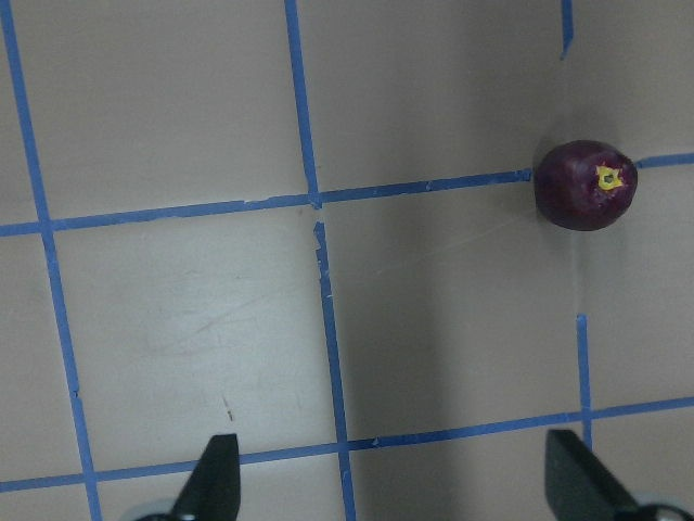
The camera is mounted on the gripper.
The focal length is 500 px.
For the fingertips to be even with the maroon apple, the arm must advance 24.7 cm.
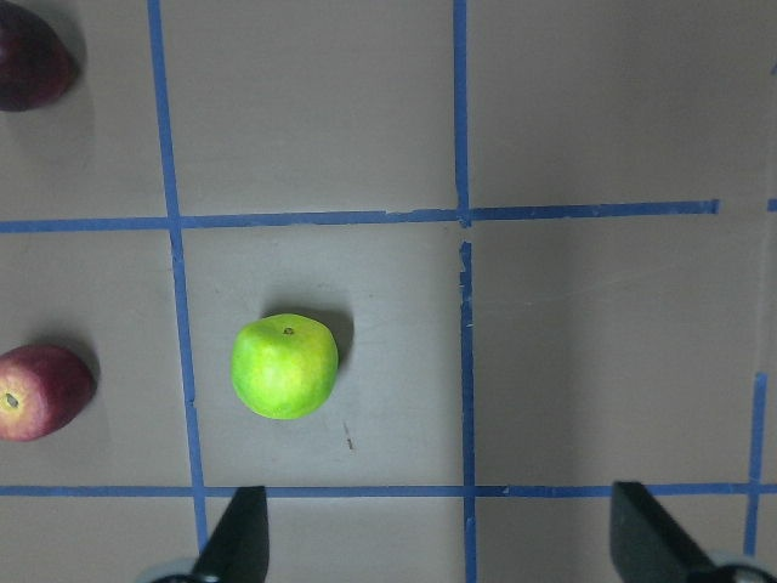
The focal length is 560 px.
For the fingertips to be even with the maroon apple located at x=39, y=69, the arm must advance 27.0 cm.
